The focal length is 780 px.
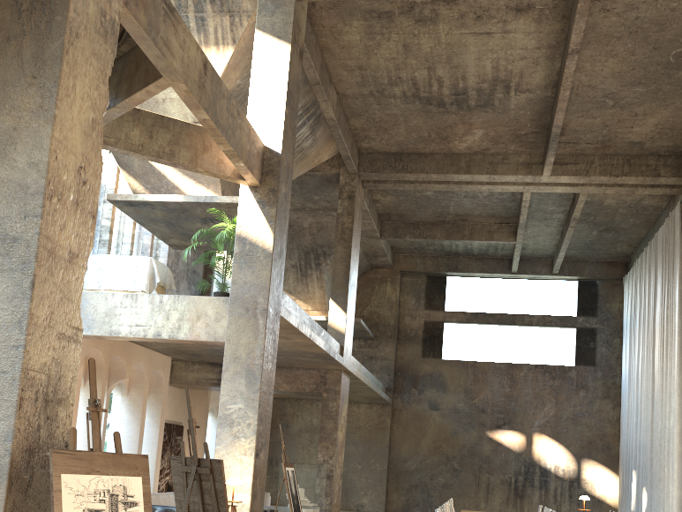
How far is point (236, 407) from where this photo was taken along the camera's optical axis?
37.0 feet

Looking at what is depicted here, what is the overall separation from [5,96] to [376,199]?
60.6 feet

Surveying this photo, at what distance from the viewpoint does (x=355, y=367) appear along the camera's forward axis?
68.3 feet

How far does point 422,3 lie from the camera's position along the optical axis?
13767mm

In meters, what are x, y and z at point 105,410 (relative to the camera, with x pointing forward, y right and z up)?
(4.76, -1.46, -0.95)

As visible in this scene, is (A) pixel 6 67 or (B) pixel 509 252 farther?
(B) pixel 509 252

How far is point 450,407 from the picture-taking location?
1067 inches

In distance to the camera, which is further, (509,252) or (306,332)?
(509,252)

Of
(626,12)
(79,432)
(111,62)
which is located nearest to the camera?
(111,62)

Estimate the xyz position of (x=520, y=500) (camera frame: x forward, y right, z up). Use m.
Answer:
(25.79, 6.23, -8.39)

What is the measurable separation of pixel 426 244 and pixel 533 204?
215 inches

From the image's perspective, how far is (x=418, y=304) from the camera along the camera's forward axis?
28366 mm

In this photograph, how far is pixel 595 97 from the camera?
16.3m

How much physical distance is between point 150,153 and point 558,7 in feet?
23.5

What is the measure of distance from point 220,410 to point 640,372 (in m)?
15.3

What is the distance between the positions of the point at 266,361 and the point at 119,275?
11.1 feet

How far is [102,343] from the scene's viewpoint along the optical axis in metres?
15.5

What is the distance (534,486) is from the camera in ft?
84.8

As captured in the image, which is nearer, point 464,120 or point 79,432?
point 79,432

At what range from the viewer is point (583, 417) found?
86.0 feet

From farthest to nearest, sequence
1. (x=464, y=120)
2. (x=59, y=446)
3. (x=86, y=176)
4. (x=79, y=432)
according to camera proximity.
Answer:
(x=464, y=120), (x=79, y=432), (x=86, y=176), (x=59, y=446)

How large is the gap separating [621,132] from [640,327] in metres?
7.70

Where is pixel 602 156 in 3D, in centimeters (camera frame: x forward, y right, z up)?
(1890, 626, 235)
